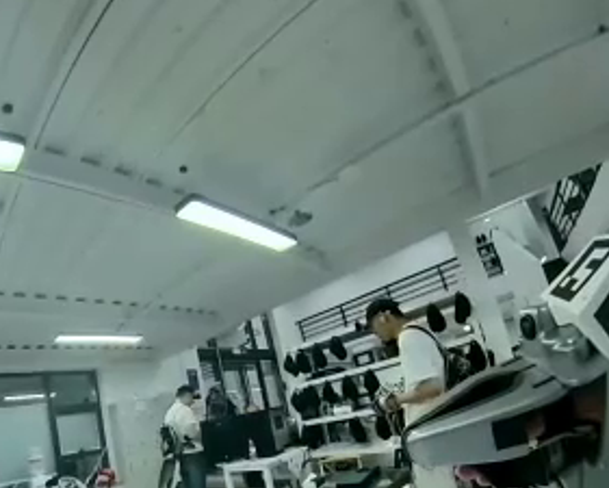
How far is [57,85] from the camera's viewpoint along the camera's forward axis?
4.606 feet

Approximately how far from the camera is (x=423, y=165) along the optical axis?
3210 mm

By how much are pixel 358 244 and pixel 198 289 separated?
202.9cm

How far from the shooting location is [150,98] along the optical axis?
5.741 ft

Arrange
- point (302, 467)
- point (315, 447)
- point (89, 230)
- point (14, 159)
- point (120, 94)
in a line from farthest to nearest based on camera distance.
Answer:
point (315, 447)
point (302, 467)
point (89, 230)
point (120, 94)
point (14, 159)

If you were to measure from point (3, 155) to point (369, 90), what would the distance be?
210.3cm

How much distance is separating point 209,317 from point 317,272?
70.57 inches

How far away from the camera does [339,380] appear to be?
3.399 meters

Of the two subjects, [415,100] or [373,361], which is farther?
[373,361]

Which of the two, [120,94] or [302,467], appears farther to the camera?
[302,467]

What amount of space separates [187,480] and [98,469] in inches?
95.58

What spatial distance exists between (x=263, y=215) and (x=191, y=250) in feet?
2.532

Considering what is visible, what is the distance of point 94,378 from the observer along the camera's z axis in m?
4.431

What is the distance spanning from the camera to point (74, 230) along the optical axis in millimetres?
2272

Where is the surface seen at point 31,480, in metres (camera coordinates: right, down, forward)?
(-3.553, 3.017, 2.543)

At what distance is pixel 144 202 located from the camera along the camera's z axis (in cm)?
207.7

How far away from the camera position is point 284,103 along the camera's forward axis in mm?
2168

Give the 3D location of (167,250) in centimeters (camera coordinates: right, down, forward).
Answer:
(-127.0, 0.9, 303.6)

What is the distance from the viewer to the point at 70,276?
2705mm

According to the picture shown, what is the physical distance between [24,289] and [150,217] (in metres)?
1.627

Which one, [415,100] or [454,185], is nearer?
[415,100]

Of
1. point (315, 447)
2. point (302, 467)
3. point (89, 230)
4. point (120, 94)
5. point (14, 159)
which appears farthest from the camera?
point (315, 447)

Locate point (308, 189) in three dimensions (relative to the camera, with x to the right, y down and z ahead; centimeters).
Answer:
(4.2, -45.8, 303.2)
